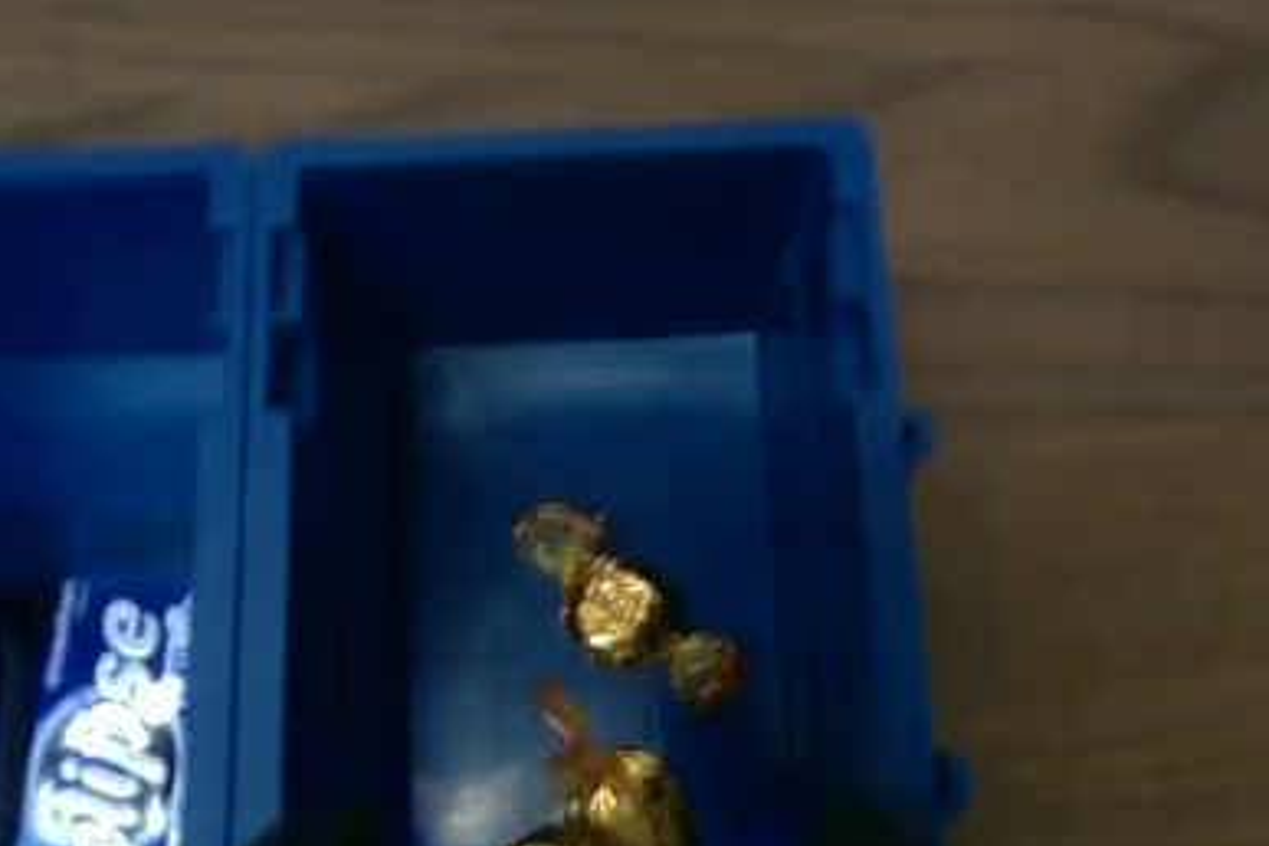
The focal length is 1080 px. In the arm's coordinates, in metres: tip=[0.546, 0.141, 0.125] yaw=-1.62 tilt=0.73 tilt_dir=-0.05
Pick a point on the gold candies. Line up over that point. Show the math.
Gold candies: at (614, 618)
Going straight down, the gripper lands at: (615, 757)
Offset right in the picture ≈ 0.000 m
Offset up in the picture ≈ 0.028 m
Picture right, in the arm's axes = (cos(yaw), sin(yaw)) = (cos(-1.62), sin(-1.62)) = (-0.049, -0.999)
Picture up, in the arm's axes = (-sin(yaw), cos(yaw)) = (0.999, -0.049)
Move = offset right × picture right + offset up × picture up = 0.000 × (-0.049, -0.999) + 0.028 × (0.999, -0.049) = (0.028, -0.001) m
Target = tip + move = (0.546, 0.141) + (0.028, -0.001) = (0.574, 0.140) m
Distance to move = √(0.028² + (-0.001)²) = 0.028 m
Already lined up (within 0.02 m)? 0.028 ≥ 0.02, so no
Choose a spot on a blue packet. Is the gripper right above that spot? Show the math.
Blue packet: at (60, 768)
Going straight down, the gripper lands at: (615, 757)
Offset right in the picture ≈ -0.103 m
Offset up in the picture ≈ -0.004 m
Picture right, in the arm's axes = (cos(yaw), sin(yaw)) = (cos(-1.62), sin(-1.62)) = (-0.049, -0.999)
Picture up, in the arm's axes = (-sin(yaw), cos(yaw)) = (0.999, -0.049)
Move = offset right × picture right + offset up × picture up = -0.103 × (-0.049, -0.999) + (-0.004) × (0.999, -0.049) = (0.001, 0.103) m
Target = tip + move = (0.546, 0.141) + (0.001, 0.103) = (0.547, 0.244) m
Distance to move = √(0.001² + 0.103²) = 0.103 m
Lined up (within 0.02 m)? 0.103 ≥ 0.02, so no
